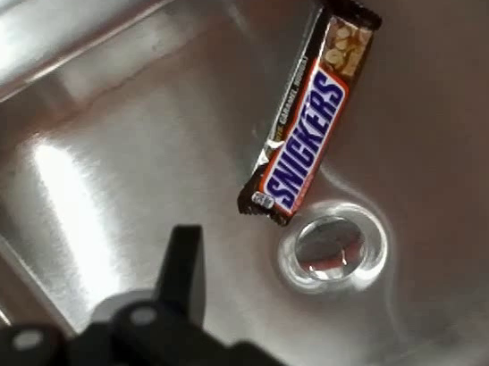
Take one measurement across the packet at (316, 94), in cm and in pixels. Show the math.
Real span ≈ 12.4 cm
Opposite edges: (269, 217), (352, 0)
Span in pixels = √((352 - 269)² + (217 - 0)²) = 232 px
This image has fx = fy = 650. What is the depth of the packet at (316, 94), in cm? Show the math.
Depth = focal length × real span / span in pixels = 650 × 12.4 / 232 = 34.7 cm
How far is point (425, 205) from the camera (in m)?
0.386
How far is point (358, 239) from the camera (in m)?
0.393
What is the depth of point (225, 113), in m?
0.361
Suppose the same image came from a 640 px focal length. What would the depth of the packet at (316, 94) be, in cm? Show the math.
Depth = focal length × real span / span in pixels = 640 × 12.4 / 232 = 34.2 cm
